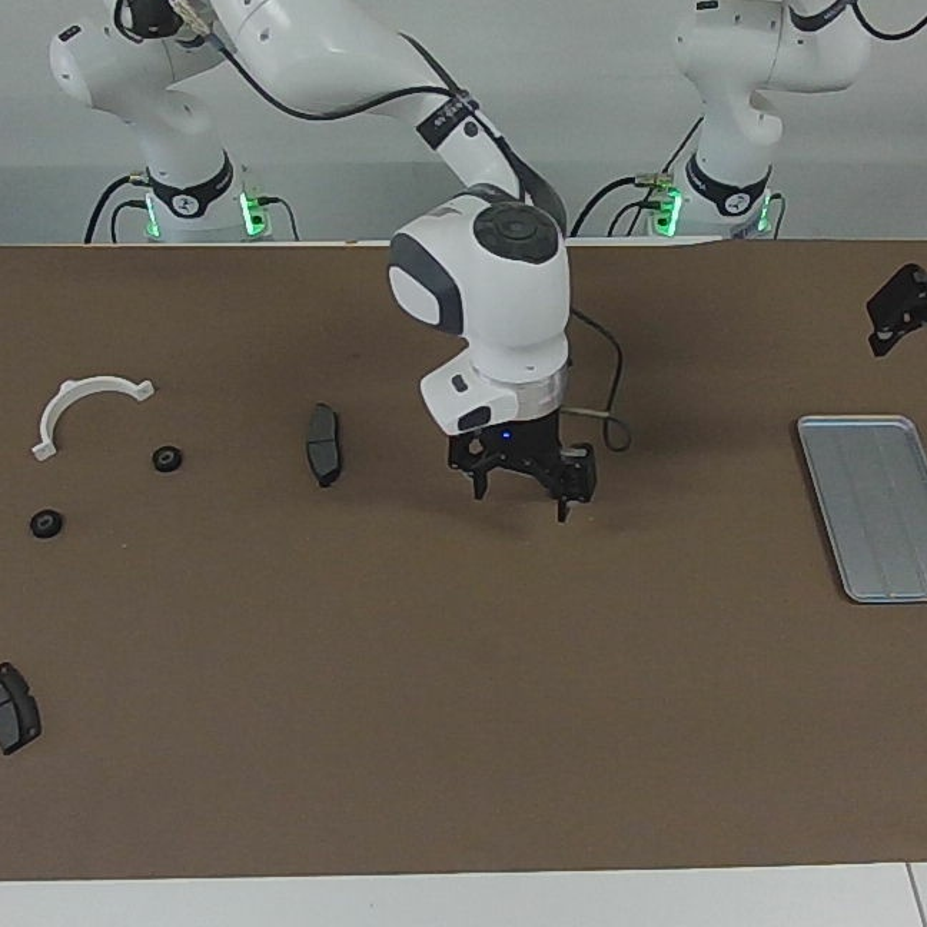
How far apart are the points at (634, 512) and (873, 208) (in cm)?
143.4
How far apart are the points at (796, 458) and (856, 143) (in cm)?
118.8
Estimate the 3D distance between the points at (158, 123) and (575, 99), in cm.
92.3
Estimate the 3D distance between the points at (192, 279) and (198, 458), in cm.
30.0
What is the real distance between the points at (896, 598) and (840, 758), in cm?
19.3
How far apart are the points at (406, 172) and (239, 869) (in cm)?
148.6
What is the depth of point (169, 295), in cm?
117.8
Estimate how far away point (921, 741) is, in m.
0.85
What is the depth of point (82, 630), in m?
0.90
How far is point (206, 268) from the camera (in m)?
1.21
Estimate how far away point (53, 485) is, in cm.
100.1
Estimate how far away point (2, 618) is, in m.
0.91
